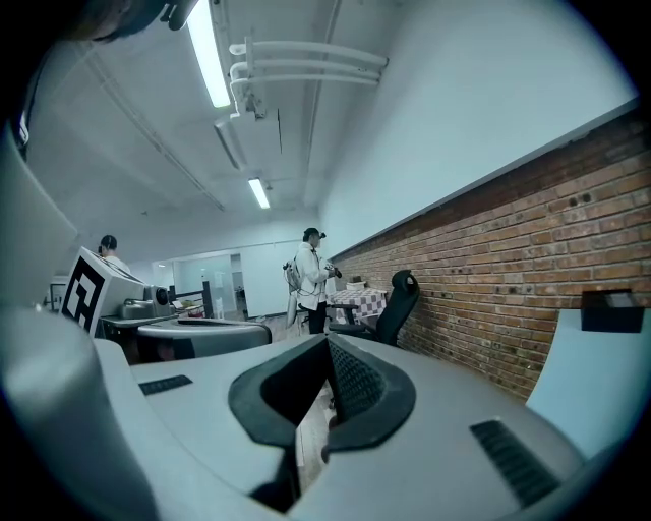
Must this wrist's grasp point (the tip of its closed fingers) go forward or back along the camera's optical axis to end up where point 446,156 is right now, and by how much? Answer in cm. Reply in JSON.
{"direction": "forward", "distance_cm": 55.1}

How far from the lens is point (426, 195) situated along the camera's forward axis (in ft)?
2.892

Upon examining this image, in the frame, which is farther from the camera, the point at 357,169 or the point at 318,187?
the point at 318,187

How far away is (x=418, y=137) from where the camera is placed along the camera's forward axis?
0.798 m

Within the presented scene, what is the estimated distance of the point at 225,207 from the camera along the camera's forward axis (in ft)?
13.028

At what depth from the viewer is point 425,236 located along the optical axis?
110.6 centimetres

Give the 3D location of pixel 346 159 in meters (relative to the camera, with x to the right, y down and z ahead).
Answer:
(0.282, -1.461, 1.994)

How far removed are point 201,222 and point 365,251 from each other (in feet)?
15.873

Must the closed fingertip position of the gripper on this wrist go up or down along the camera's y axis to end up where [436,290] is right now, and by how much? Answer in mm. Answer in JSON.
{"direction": "down", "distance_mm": 191}

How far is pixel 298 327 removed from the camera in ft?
10.032

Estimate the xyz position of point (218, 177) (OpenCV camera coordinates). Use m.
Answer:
(-2.346, -1.768, 2.670)

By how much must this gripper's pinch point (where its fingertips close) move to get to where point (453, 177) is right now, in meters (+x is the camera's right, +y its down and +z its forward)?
(0.718, -0.515, 0.553)

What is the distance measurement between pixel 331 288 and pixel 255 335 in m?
4.328

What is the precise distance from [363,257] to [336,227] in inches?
40.15

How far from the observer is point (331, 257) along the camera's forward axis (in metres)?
3.859

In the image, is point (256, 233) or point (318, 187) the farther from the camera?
point (256, 233)

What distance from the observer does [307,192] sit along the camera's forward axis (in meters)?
3.698

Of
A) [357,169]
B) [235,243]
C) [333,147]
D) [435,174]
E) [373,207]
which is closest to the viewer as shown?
[435,174]

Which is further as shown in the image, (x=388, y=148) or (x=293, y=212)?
(x=293, y=212)

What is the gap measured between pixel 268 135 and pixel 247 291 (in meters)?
3.789

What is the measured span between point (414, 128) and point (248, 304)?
4.787m

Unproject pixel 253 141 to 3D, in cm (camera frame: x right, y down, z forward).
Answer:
(-91.1, -146.4, 152.7)

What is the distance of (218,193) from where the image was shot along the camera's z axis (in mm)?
3255

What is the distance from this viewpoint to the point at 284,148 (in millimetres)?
2264

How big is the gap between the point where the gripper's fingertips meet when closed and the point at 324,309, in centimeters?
178.3

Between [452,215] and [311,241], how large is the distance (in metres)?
1.498

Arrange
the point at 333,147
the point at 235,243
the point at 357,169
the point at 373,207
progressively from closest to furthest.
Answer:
the point at 373,207 → the point at 357,169 → the point at 333,147 → the point at 235,243
